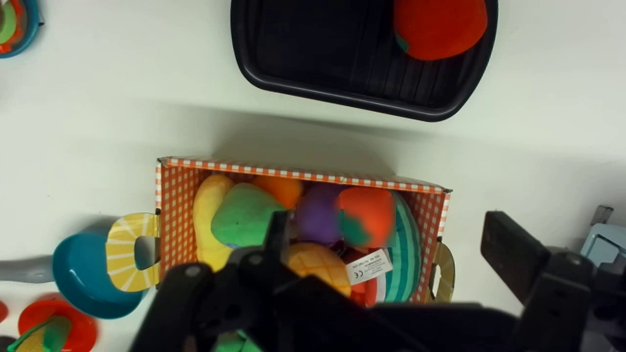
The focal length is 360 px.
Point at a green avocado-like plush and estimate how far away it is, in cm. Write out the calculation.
Location: (240, 223)
Edges: (226, 245), (263, 190)
Size in the image = sqrt((263 - 226)**2 + (245 - 190)**2) = 66 px
Actual size ~ 6.0 cm
Distance = focal length * actual size / size in the image = 360 * 6.0 / 66 = 32.7 cm
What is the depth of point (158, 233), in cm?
33.1
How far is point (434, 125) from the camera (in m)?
0.412
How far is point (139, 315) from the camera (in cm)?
47.4
